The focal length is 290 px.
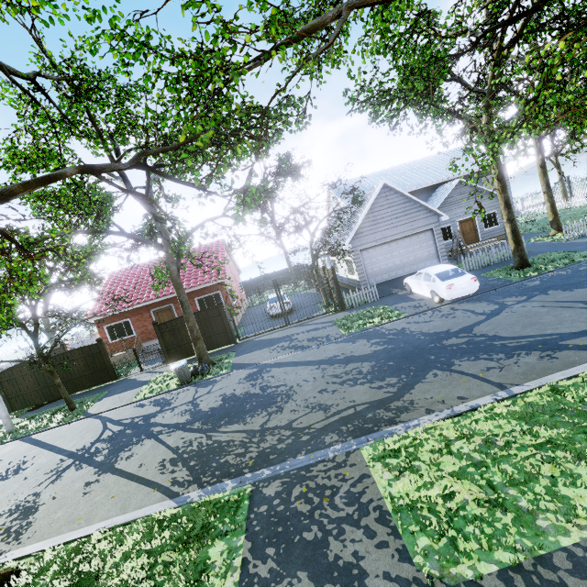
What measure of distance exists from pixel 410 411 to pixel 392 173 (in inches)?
1106

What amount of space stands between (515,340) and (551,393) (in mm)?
2870

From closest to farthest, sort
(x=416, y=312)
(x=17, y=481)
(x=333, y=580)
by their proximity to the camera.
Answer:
(x=333, y=580)
(x=17, y=481)
(x=416, y=312)

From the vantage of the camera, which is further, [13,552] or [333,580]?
[13,552]

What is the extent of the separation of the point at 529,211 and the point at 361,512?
46.3 m

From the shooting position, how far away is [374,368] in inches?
364

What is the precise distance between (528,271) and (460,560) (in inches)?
589

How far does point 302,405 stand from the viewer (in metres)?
8.30

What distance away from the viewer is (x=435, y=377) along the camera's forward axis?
7727 mm

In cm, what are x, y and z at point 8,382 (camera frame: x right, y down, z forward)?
(-1587, 493, 1636)

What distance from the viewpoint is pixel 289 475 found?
19.1ft

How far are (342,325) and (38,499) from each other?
475 inches

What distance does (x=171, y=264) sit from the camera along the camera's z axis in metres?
13.9

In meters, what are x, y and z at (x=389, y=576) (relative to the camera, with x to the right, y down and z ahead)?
(1.16, 3.43, 3.55)

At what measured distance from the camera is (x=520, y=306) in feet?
34.7

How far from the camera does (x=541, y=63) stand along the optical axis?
6965 mm

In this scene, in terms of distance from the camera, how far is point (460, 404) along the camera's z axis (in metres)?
6.45

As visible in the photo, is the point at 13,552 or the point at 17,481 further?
the point at 17,481

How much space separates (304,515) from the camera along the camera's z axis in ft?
15.6

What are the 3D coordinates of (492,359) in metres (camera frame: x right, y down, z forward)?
(5.24, 1.75, 7.74)

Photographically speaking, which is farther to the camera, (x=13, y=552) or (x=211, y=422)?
(x=211, y=422)

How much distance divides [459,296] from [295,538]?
11.6 m

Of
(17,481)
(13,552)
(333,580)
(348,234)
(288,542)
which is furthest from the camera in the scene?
(348,234)
